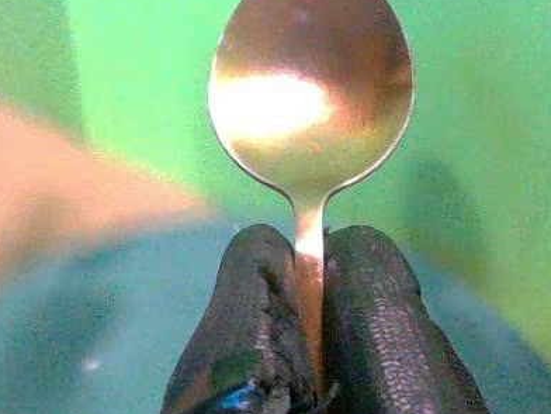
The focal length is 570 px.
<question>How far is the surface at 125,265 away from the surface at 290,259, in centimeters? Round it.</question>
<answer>roughly 14 cm</answer>
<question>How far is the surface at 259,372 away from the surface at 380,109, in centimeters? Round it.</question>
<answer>roughly 7 cm</answer>
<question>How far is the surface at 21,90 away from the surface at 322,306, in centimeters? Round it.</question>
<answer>roughly 40 cm</answer>
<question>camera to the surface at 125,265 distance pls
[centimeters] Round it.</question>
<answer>Maybe 22 cm.</answer>
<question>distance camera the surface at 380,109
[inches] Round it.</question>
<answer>I'd say 4 in.</answer>
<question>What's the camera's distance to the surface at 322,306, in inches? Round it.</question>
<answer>Somewhere near 4 in.</answer>
